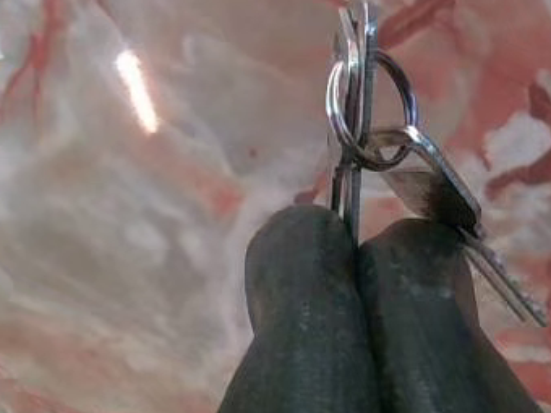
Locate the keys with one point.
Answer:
(389,151)

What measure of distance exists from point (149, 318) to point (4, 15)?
181mm

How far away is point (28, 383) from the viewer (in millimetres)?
473

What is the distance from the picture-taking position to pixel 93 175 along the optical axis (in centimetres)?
35.1

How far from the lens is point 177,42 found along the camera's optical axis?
0.964 feet

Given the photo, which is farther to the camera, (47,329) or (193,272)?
(47,329)

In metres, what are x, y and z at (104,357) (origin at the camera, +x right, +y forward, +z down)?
(-0.109, 0.425, 0.098)

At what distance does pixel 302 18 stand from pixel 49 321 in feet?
0.883

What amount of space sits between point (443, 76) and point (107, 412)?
1.084 ft

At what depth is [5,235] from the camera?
15.79 inches

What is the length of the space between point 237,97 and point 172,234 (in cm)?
9.1

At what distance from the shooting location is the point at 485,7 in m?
0.240

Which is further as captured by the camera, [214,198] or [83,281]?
[83,281]

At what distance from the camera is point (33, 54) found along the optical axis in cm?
32.6

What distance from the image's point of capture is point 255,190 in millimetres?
319

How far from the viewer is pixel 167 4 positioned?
0.287 m

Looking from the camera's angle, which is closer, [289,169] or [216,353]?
[289,169]

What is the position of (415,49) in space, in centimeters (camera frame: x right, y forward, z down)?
(5.5, 25.7, -6.1)
